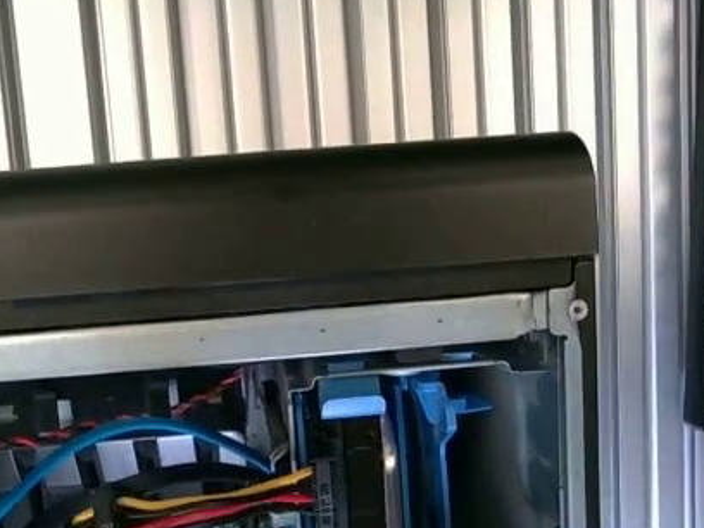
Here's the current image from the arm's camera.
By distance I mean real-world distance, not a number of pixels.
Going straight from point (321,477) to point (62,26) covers 9.7 in.
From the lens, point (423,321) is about 6.3 in away.
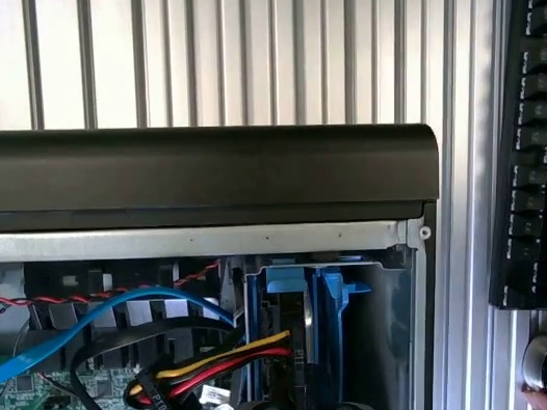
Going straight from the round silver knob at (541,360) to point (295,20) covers 13.4 in.
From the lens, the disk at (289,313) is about 6.8 in away.
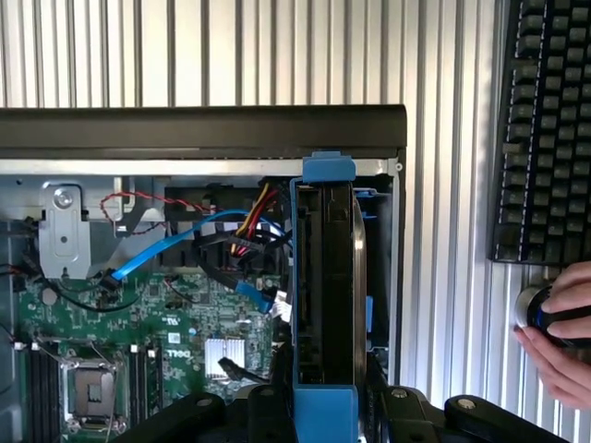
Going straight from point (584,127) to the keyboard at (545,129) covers 1.5 in.
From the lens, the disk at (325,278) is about 4.6 in away.
